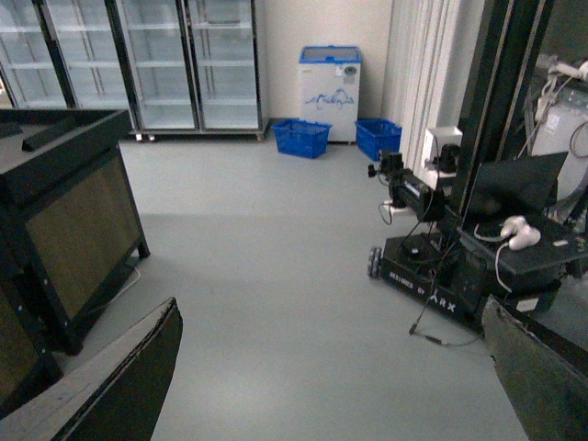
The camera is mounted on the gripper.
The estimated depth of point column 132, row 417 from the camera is 7.7 cm.
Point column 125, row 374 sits 7.3 cm from the camera.
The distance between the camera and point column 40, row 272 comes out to 110.4 cm.
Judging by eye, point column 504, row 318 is 9.0 cm from the camera.
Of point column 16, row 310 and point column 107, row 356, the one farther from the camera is point column 16, row 310.
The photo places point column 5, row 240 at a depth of 98.2 cm.
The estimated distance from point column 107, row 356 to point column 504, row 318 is 9.3 cm.
